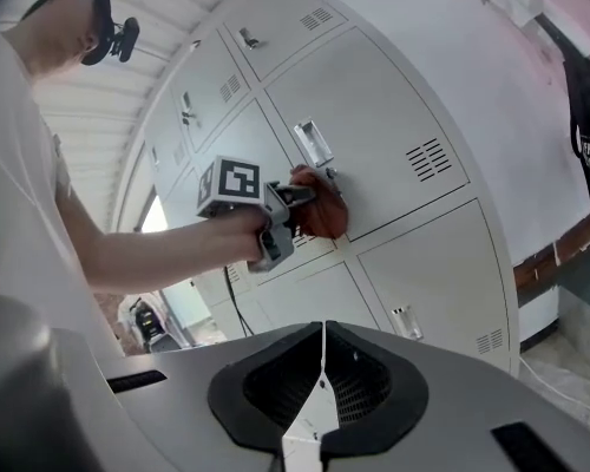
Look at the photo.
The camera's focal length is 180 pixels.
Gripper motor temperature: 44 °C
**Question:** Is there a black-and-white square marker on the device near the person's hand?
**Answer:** Yes, there is.

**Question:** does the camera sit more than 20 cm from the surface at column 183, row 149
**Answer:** yes

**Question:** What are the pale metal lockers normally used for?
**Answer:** Storing belongings securely

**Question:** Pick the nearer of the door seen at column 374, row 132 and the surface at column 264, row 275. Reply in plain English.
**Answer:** That's the door seen at column 374, row 132.

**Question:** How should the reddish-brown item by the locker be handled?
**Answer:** Grip it firmly but gently, and keep it from snagging on the locker handle.

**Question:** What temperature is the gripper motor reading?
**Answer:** The gripper motor is reading 44 °C.

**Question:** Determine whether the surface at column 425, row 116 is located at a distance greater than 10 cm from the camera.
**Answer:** yes

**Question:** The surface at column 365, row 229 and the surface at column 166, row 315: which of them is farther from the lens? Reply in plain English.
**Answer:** I think the surface at column 166, row 315.

